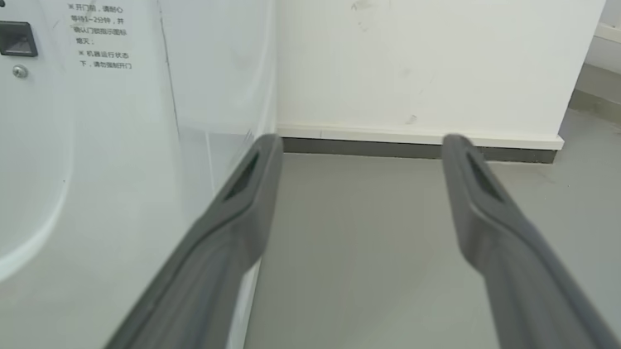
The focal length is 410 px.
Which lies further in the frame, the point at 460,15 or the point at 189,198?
the point at 460,15

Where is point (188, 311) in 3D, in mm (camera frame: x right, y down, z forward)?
(-20, 22, 73)

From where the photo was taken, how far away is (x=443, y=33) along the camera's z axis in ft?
2.654

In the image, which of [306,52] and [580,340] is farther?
[306,52]

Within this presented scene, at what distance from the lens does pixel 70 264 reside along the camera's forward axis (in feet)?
1.183

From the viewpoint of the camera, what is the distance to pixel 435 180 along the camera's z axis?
0.921 m

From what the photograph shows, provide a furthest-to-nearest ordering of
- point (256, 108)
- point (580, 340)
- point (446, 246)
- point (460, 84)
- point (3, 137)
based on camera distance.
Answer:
point (460, 84), point (446, 246), point (256, 108), point (3, 137), point (580, 340)

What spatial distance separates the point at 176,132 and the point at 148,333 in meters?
0.229

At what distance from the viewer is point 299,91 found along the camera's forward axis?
3.047ft

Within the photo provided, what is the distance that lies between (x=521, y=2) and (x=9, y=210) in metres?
0.865

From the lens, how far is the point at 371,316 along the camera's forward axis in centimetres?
65.9

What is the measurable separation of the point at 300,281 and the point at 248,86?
35.8 cm

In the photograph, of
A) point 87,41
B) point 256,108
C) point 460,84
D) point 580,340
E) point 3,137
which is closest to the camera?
point 580,340

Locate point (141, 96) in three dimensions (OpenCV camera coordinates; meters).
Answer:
(-0.105, -0.049, 0.262)

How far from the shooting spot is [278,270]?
2.414ft

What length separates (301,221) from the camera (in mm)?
826

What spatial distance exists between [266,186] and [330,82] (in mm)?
836

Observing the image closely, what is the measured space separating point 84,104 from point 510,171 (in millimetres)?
918

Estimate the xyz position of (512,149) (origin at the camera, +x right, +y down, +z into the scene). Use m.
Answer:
(0.490, -0.059, 0.942)

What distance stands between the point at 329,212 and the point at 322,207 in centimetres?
2.0

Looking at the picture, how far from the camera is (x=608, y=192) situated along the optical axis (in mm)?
880

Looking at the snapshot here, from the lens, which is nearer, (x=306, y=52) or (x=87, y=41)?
(x=87, y=41)

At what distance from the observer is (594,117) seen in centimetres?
115.2
